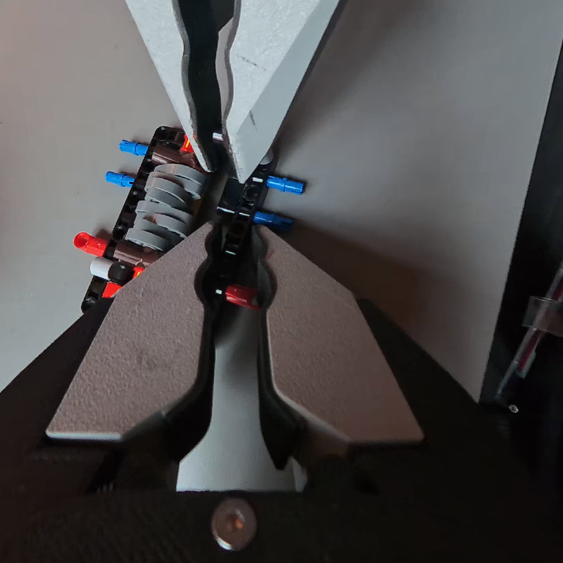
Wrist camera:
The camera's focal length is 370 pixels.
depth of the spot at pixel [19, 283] Approximately 6.3 inches
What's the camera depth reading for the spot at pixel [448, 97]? Approximately 6.1 inches
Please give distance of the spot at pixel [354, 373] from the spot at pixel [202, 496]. Approximately 1.5 inches
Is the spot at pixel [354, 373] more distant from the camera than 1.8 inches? Yes
